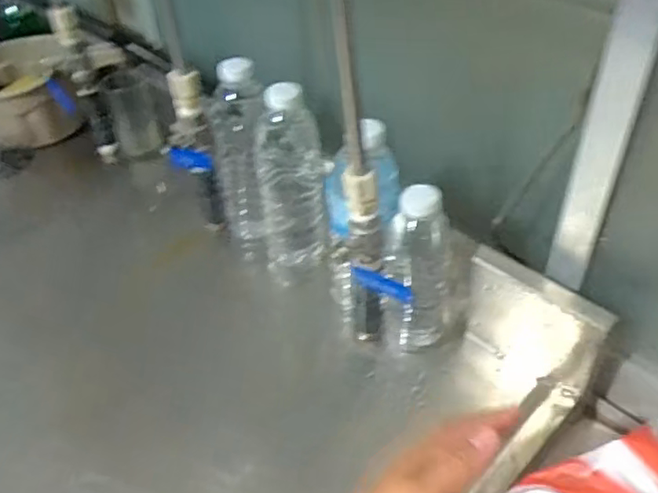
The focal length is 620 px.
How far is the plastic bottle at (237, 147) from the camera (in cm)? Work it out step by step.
Edge pixels: (243, 56), (245, 259)
True size ≈ 22.3 cm
Size in pixels = √((245 − 243)² + (259 − 56)²) = 203 px
Depth = focal length × true size / size in pixels = 620 × 22.3 / 203 = 68.1 cm
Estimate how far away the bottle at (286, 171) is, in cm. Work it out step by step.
Edge pixels: (277, 82), (302, 281)
True size ≈ 21.0 cm
Size in pixels = √((302 − 277)² + (281 − 82)²) = 201 px
Depth = focal length × true size / size in pixels = 620 × 21.0 / 201 = 64.8 cm
